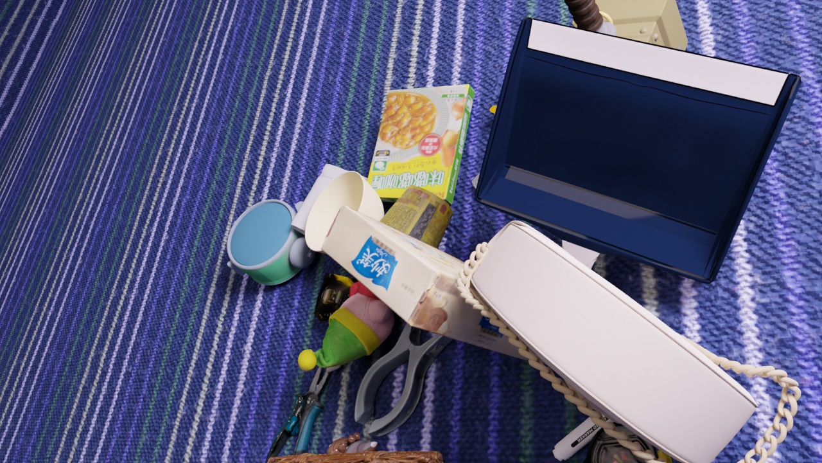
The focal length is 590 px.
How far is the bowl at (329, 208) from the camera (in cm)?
79.7
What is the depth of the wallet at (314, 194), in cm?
86.8
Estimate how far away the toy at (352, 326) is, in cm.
72.4
